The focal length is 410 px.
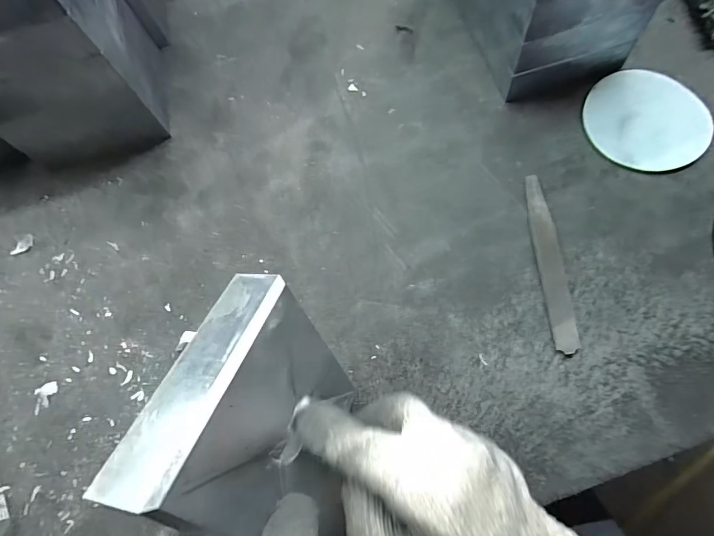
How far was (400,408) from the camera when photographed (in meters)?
0.233

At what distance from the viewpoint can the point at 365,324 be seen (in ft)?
1.156

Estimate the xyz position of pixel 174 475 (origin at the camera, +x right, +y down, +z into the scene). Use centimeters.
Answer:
(-7.6, 8.8, 17.2)

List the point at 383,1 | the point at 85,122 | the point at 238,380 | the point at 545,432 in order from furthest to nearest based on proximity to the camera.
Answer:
the point at 383,1 > the point at 85,122 > the point at 545,432 > the point at 238,380

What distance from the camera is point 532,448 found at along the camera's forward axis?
0.299 meters

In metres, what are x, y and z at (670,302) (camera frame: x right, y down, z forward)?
(0.264, 0.030, 0.323)

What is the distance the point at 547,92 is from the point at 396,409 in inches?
14.32

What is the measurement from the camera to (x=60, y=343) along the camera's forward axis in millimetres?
383

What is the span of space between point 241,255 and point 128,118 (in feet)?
0.572

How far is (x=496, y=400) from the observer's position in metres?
0.315

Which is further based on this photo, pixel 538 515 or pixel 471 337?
pixel 471 337

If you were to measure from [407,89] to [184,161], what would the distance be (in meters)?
0.243

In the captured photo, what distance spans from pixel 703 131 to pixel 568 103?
4.97 inches

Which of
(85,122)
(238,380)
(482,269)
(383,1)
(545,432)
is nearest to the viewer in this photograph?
(238,380)

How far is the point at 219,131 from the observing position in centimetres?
45.1

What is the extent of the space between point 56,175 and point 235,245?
0.219m

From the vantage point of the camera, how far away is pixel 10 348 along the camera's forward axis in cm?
38.5

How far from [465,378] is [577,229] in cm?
17.1

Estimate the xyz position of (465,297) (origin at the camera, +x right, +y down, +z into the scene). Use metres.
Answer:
(0.096, 0.027, 0.349)

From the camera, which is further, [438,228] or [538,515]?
[438,228]

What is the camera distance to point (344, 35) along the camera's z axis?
48.3cm

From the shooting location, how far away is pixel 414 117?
42.8 cm
